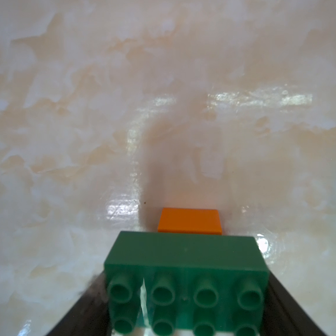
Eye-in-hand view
how far to the green brick at pixel (186, 267) from gripper tips in each direction
Answer in millimetres.
right 1 mm, up 29 mm, back 17 mm
